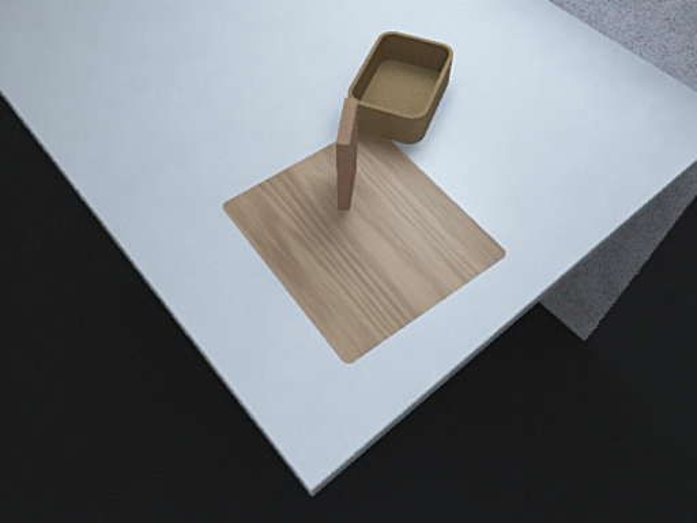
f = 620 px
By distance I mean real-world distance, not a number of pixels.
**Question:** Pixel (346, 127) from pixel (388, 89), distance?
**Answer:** 28 cm

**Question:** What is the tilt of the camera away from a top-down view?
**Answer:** 32°

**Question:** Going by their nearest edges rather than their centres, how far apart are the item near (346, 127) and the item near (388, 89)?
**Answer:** 7 cm

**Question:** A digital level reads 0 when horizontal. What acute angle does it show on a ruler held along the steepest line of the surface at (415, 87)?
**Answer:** 0°

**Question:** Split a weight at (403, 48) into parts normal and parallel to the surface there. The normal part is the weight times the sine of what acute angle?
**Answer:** 0°

